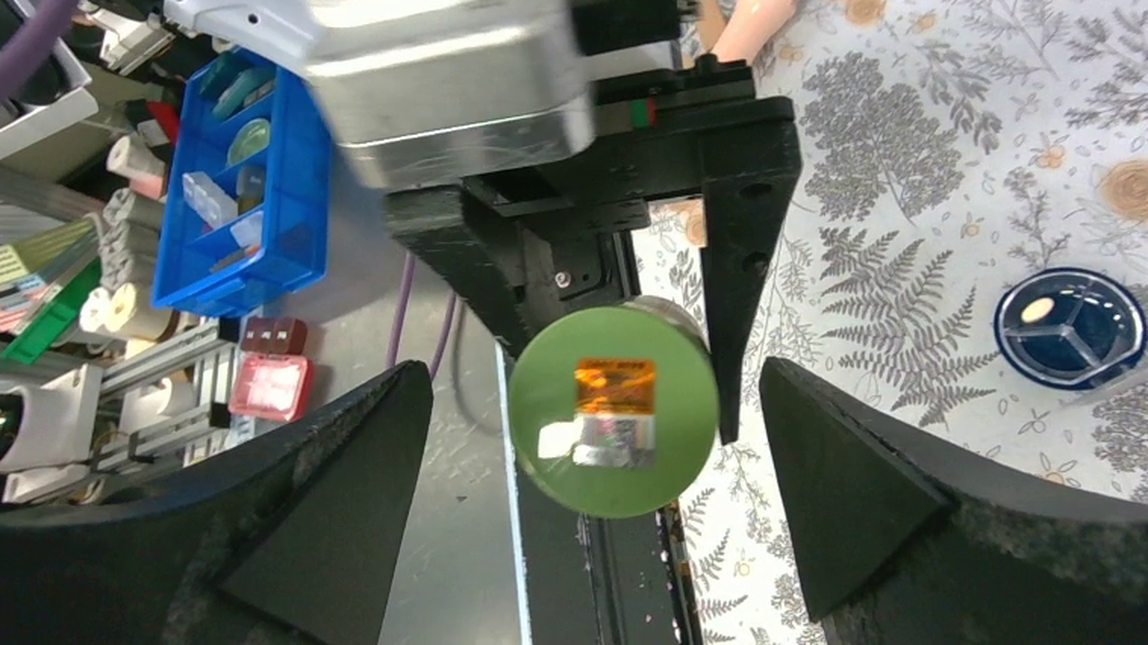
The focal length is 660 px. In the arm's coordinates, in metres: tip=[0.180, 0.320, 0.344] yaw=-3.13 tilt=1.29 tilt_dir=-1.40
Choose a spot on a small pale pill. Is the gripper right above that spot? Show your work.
Small pale pill: pixel (1035, 311)
Where the gripper would land: (601, 372)
Gap right in the picture ≈ 0.126 m
Gap up in the picture ≈ 0.093 m
Picture right, in the arm's axes = (cos(yaw), sin(yaw)) = (cos(-3.13), sin(-3.13)) = (-1.000, -0.012)
Picture up, in the arm's axes = (-sin(yaw), cos(yaw)) = (0.012, -1.000)
Move = gap right × picture right + gap up × picture up = 0.126 × (-1.000, -0.012) + 0.093 × (0.012, -1.000) = (-0.125, -0.095) m
Target = tip + move = (0.180, 0.320) + (-0.125, -0.095) = (0.055, 0.225) m
Distance to move = √((-0.125)² + (-0.095)²) = 0.157 m
Lined up (within 0.02 m)? 0.157 ≥ 0.02, so no
